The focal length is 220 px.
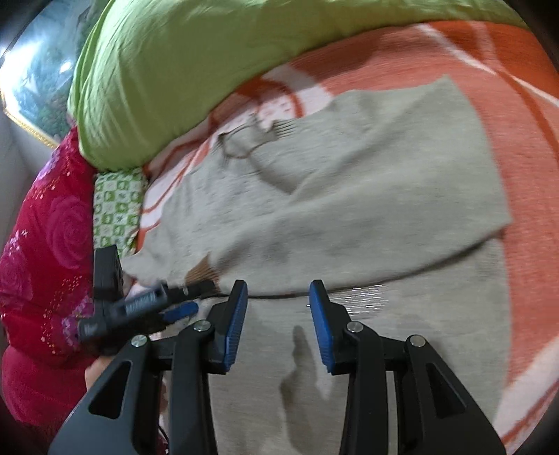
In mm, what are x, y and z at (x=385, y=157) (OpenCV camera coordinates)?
(94, -66, 164)

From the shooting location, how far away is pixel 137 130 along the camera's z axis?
14.58 inches

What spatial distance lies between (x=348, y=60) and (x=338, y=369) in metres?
0.305

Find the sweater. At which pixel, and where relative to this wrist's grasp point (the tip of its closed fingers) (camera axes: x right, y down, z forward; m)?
(349,196), offset (0.059, -0.066, 0.042)

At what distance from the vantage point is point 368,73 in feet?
0.637

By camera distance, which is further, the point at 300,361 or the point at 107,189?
the point at 107,189

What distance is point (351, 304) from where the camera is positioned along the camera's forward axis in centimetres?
16.5

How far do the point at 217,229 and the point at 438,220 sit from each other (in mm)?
263

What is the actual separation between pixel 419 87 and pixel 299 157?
0.164m

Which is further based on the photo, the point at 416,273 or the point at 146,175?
the point at 146,175

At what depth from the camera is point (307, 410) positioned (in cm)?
14.5

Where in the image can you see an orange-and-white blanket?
[507, 88]

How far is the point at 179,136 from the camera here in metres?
0.410

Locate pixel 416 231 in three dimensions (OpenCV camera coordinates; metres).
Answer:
(0.106, -0.001, 0.139)

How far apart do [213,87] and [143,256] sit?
409 mm

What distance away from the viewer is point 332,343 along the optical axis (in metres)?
0.073

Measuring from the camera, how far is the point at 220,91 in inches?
11.54

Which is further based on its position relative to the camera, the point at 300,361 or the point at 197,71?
the point at 197,71

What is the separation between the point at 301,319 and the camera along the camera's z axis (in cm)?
18.9
